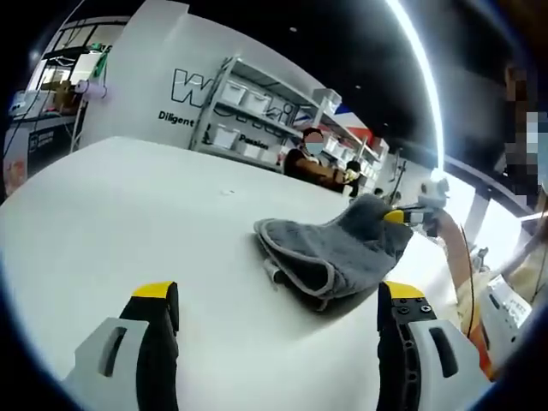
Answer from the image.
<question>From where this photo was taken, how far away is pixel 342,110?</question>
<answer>approximately 3.69 m</answer>
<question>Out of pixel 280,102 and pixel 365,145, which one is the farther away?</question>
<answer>pixel 365,145</answer>
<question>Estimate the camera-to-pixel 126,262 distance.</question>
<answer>approximately 0.12 m</answer>
